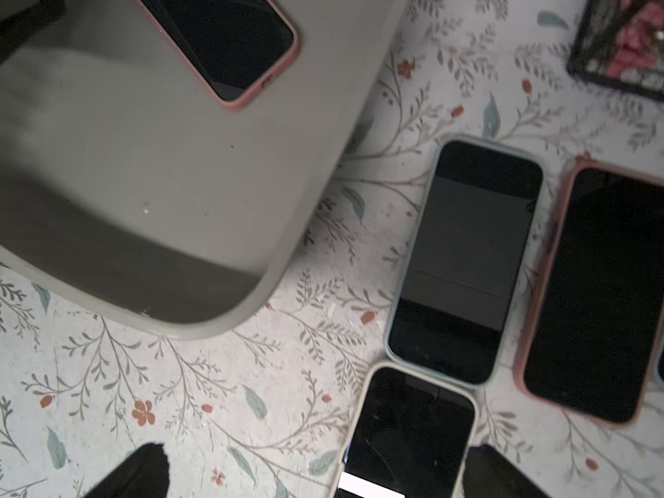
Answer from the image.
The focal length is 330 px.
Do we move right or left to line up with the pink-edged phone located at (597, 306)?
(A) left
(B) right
(B)
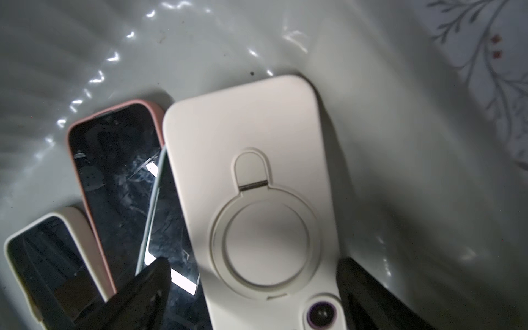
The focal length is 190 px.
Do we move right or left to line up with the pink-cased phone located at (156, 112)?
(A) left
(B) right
(A)
